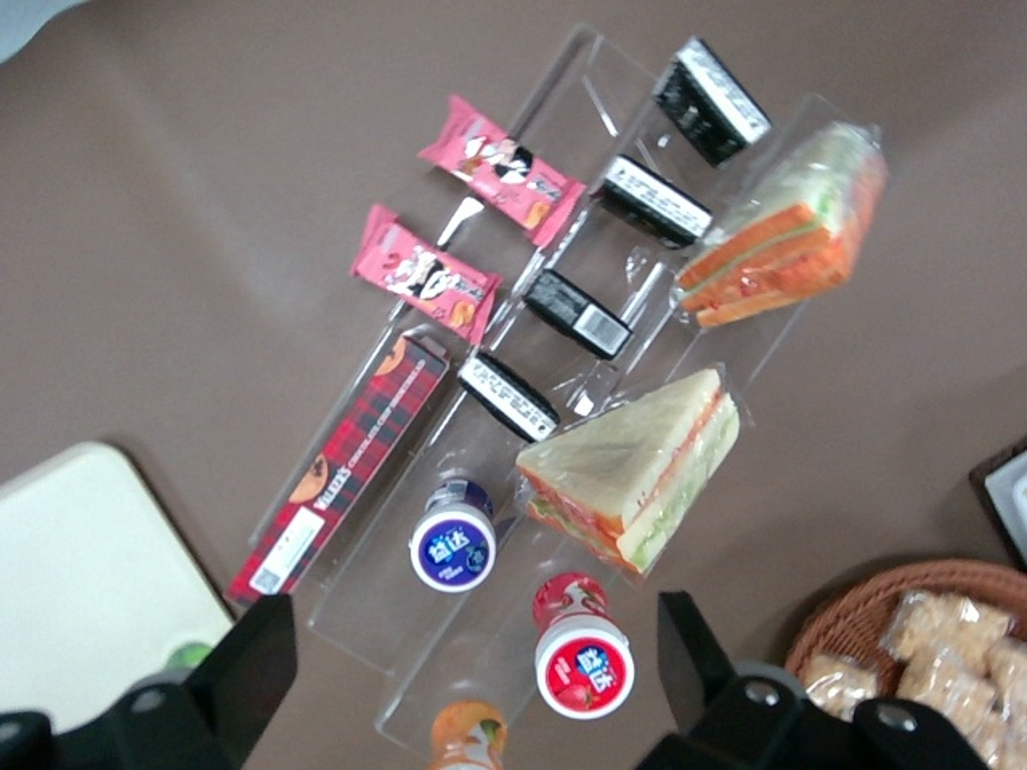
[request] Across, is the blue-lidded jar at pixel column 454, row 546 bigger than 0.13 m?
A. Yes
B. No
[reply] B. No
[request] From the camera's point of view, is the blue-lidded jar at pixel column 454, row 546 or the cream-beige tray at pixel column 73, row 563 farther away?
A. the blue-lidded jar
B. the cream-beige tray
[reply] B. the cream-beige tray
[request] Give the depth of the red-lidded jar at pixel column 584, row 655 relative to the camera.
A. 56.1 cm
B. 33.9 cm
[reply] B. 33.9 cm
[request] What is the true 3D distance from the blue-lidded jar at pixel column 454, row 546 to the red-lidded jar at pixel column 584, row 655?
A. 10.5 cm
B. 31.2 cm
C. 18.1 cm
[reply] A. 10.5 cm
